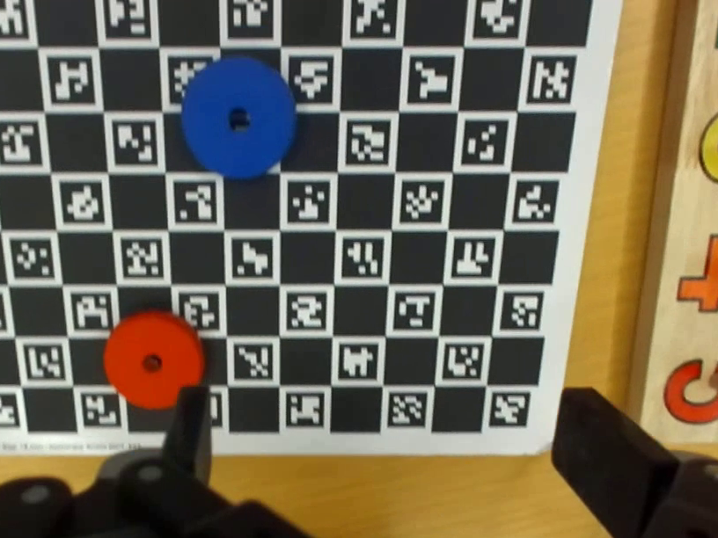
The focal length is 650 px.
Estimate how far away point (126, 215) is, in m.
0.229
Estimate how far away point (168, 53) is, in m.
0.213
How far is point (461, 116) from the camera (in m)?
0.219
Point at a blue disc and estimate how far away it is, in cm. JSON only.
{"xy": [239, 108], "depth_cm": 21.0}
